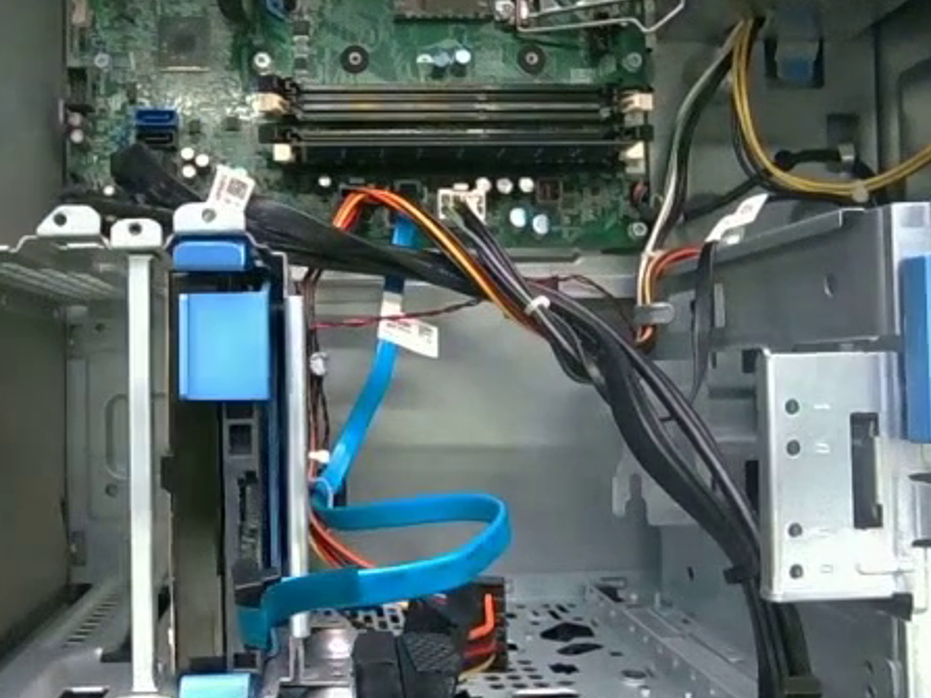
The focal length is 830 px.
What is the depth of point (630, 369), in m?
0.266
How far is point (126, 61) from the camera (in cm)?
34.2
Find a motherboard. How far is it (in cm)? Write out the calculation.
Position in the image: (292, 11)
Edge pixels: (69, 46), (648, 46)
Apparent span = 648 - 69 = 579 px
Physical span ~ 24.3 cm
Distance = focal length * physical span / apparent span = 830 * 24.3 / 579 = 34.8 cm
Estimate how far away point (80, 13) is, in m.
0.339
